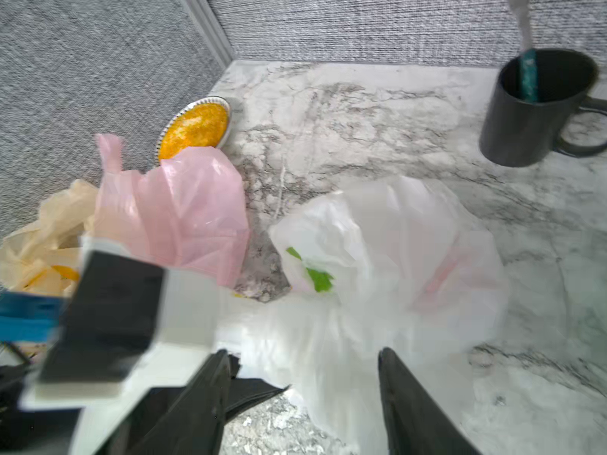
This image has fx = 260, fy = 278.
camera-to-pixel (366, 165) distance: 42.6 cm.
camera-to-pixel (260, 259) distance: 42.0 cm.
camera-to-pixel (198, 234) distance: 44.9 cm.
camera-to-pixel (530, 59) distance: 27.8 cm.
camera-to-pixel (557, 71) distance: 27.8 cm.
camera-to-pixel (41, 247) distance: 49.0 cm.
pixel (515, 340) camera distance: 26.6 cm.
